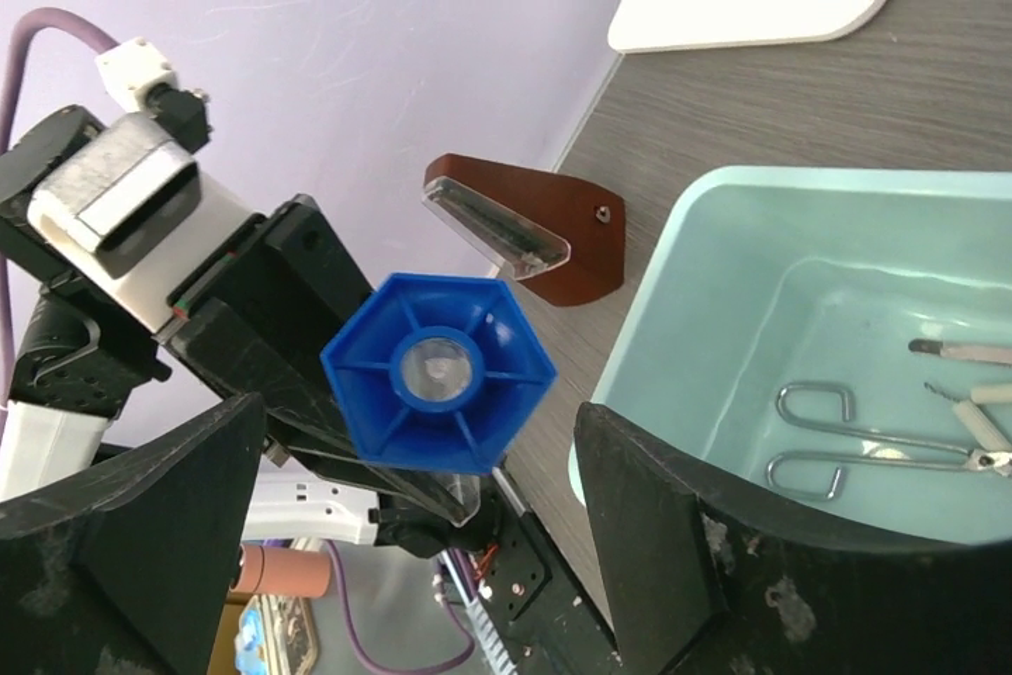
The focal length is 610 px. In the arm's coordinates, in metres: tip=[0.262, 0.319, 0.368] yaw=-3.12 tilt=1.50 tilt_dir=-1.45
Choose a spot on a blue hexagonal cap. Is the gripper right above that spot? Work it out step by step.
Blue hexagonal cap: at (435, 359)
Where the gripper would land: (420, 409)
Offset right in the picture: about 0.001 m
Offset up in the picture: about 0.016 m
Picture right, in the arm's axes = (cos(yaw), sin(yaw)) = (cos(-3.12), sin(-3.12)) = (-1.000, -0.022)
Picture up, in the arm's axes = (-sin(yaw), cos(yaw)) = (0.022, -1.000)
Move = offset right * picture right + offset up * picture up = 0.001 * (-1.000, -0.022) + 0.016 * (0.022, -1.000) = (-0.001, -0.016) m
Goal = tip + move = (0.262, 0.319) + (-0.001, -0.016) = (0.261, 0.303) m
Distance to move = sqrt((-0.001)^2 + (-0.016)^2) = 0.016 m
Lined up (within 0.02 m)? 0.016 < 0.02, so yes
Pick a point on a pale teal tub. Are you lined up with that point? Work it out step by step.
Pale teal tub: at (820, 263)
Where the gripper would land: (420, 409)
Offset right in the picture: about 0.015 m
Offset up in the picture: about 0.186 m
Picture right, in the arm's axes = (cos(yaw), sin(yaw)) = (cos(-3.12), sin(-3.12)) = (-1.000, -0.022)
Picture up, in the arm's axes = (-sin(yaw), cos(yaw)) = (0.022, -1.000)
Move = offset right * picture right + offset up * picture up = 0.015 * (-1.000, -0.022) + 0.186 * (0.022, -1.000) = (-0.011, -0.186) m
Goal = tip + move = (0.262, 0.319) + (-0.011, -0.186) = (0.251, 0.133) m
Distance to move = sqrt((-0.011)^2 + (-0.186)^2) = 0.186 m
Lined up (within 0.02 m)? 0.186 >= 0.02, so no
